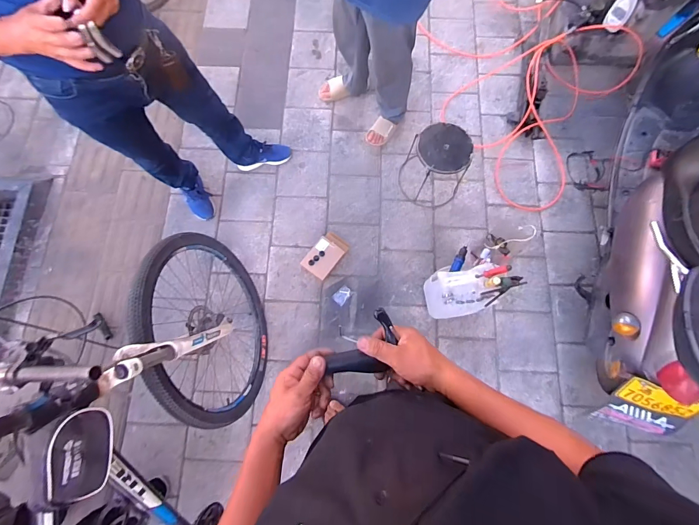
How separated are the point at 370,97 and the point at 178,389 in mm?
1584

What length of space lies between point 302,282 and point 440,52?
1.443 metres

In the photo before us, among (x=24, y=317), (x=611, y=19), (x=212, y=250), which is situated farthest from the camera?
(x=611, y=19)

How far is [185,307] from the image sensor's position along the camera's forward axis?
3.918 ft

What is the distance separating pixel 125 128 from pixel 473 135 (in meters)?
1.500

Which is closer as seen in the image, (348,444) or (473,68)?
(348,444)

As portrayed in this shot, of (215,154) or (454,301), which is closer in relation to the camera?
(454,301)

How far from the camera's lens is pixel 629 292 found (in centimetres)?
115.4

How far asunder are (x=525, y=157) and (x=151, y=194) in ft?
5.842

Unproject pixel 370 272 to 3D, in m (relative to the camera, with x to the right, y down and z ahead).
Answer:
(0.092, 0.045, 1.601)

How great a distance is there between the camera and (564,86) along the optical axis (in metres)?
1.769

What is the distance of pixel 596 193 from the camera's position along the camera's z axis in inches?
65.39

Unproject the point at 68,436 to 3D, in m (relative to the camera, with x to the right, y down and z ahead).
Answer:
(-0.524, 0.323, 0.673)

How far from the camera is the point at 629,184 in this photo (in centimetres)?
137.6

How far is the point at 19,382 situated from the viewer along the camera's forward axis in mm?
502

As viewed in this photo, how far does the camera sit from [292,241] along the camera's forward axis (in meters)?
1.640

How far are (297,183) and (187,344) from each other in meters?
0.986

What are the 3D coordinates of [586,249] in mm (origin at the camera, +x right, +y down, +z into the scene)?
(1041, -58, 1593)

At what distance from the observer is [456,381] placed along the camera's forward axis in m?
0.515

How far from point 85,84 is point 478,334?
1.556 metres

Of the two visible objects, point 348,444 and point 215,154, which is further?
point 215,154

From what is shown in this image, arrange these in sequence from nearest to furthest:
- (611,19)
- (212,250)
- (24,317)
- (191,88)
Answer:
(191,88) → (212,250) → (24,317) → (611,19)

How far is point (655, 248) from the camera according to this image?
3.479 feet
